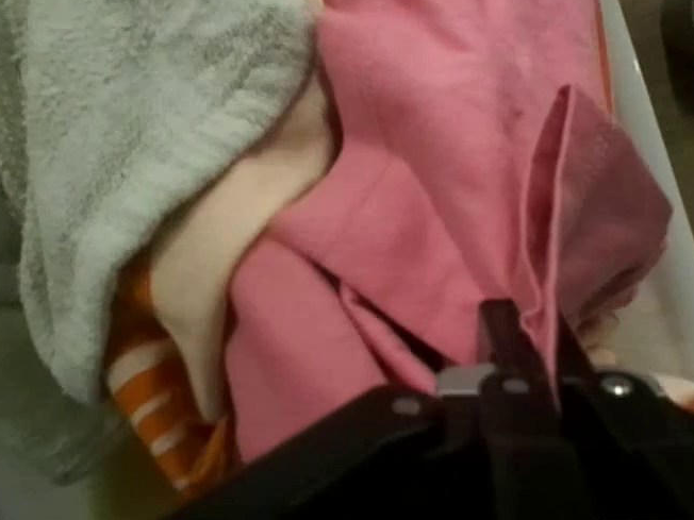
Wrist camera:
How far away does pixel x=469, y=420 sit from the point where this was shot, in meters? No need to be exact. about 0.12 m
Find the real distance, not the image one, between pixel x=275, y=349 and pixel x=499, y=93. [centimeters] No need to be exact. about 8 cm
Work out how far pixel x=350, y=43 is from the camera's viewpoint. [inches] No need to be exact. about 8 in
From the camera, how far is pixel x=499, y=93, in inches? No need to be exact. about 7 in
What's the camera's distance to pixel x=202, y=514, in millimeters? about 97 mm
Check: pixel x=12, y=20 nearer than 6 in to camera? no
